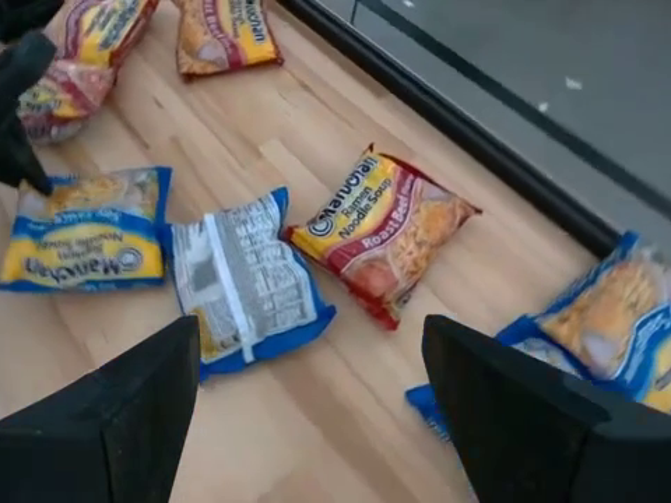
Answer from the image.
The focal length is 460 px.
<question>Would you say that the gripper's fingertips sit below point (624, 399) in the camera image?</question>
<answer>no</answer>
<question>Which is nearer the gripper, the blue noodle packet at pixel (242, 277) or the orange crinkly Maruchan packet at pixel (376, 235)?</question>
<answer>blue noodle packet</answer>
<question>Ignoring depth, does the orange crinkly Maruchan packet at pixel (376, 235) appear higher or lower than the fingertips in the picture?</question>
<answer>higher</answer>
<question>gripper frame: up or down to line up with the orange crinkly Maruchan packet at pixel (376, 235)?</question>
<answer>down</answer>
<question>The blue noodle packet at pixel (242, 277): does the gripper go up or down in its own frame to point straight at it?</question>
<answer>down</answer>
